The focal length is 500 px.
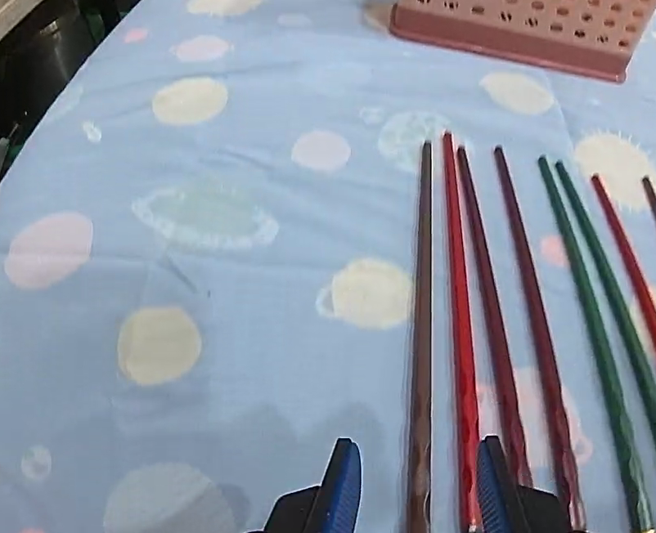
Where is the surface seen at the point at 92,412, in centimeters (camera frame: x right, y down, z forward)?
(-9.3, 5.2, 17.3)

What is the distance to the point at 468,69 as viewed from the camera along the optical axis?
0.311 meters

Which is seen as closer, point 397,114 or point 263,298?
point 263,298

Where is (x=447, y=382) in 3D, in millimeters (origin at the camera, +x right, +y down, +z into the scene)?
(45, 44, 184)

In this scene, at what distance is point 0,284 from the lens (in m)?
0.204

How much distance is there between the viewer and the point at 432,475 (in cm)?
16.3

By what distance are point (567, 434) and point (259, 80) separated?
0.835ft

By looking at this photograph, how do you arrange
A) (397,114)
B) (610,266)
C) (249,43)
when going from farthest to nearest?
1. (249,43)
2. (397,114)
3. (610,266)

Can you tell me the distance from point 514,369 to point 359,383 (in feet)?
0.205

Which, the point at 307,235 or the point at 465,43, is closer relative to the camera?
the point at 307,235

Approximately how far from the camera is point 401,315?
20.0 cm

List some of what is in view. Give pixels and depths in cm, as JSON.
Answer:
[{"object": "blue planet-print tablecloth", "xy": [221, 133], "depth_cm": 26.1}]

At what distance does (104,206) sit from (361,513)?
0.599ft

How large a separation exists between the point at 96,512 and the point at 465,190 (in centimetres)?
21.7

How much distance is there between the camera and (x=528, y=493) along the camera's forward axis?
0.087 metres

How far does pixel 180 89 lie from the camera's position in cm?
28.6

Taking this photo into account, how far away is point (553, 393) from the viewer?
17.8 cm

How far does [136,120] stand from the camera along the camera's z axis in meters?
0.268
